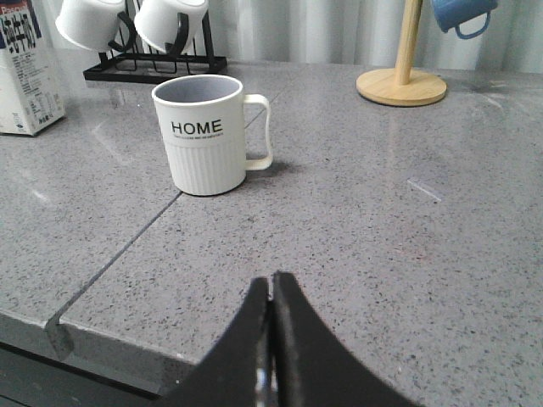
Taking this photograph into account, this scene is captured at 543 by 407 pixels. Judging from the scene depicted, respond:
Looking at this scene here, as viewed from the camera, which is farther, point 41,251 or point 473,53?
point 473,53

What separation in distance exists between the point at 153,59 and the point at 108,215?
492 mm

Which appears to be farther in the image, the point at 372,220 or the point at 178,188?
the point at 178,188

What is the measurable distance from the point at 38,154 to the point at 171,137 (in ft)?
0.725

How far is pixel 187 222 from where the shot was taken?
37.4cm

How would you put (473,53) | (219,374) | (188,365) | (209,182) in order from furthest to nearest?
(473,53) → (209,182) → (188,365) → (219,374)

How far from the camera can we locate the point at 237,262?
327 millimetres

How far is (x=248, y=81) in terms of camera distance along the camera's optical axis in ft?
2.289

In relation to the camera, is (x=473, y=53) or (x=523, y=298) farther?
(x=473, y=53)

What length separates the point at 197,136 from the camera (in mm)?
369

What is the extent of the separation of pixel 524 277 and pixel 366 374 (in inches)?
11.35

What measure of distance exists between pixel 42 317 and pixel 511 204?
1.270 feet

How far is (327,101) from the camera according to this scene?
0.609 meters

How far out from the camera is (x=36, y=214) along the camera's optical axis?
0.394 m

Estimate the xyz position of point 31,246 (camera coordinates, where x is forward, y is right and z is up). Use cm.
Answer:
(35.5, -20.0, -4.4)

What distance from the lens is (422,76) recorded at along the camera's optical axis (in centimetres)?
63.7

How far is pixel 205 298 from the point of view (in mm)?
297

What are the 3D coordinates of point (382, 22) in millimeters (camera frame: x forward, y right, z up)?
(714, 192, 291)

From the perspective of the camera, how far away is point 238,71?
74.4 cm

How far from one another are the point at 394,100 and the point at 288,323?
53.8 cm

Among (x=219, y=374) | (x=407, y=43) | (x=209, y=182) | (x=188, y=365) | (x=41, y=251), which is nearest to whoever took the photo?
(x=219, y=374)

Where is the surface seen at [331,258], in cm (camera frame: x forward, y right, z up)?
(32.6, 4.9, -5.0)

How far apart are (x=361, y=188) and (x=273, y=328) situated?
33.1cm
